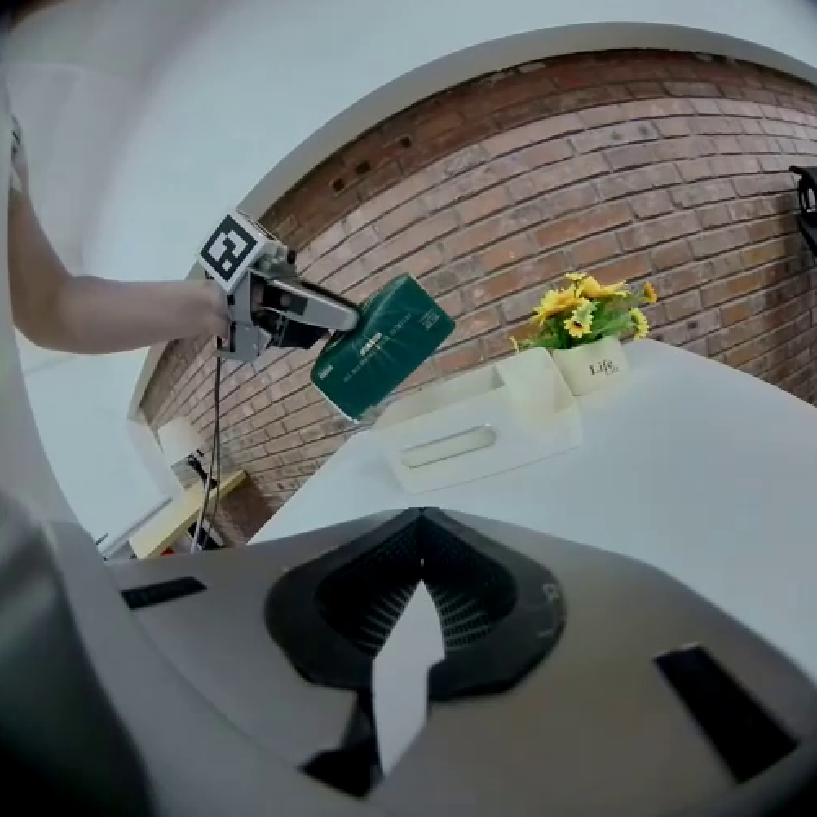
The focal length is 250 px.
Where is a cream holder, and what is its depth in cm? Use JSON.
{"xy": [472, 432], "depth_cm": 27.7}
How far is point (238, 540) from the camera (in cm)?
144.3
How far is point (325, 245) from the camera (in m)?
0.552
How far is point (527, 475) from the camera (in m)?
0.261
